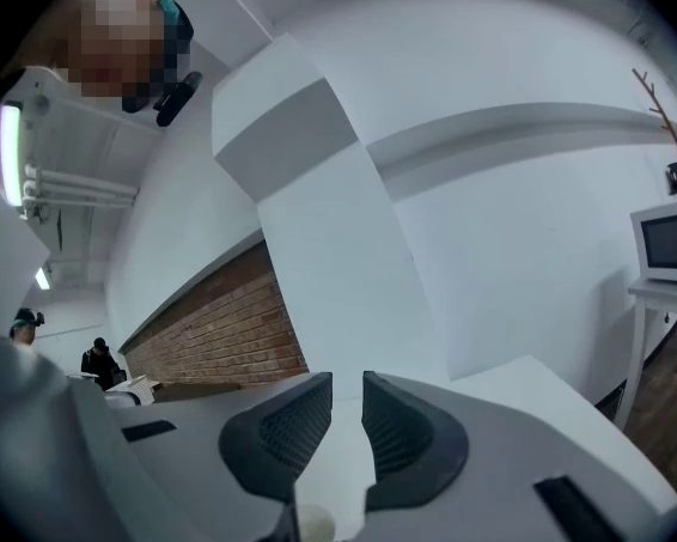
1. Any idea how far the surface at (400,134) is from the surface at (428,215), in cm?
27.9 centimeters
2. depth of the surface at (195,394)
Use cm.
86.0 centimeters
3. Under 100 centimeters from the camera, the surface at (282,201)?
yes
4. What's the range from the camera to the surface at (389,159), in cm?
57.6 centimeters
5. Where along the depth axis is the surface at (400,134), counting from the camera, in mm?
463 millimeters
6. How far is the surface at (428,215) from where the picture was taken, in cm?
56.8 centimeters
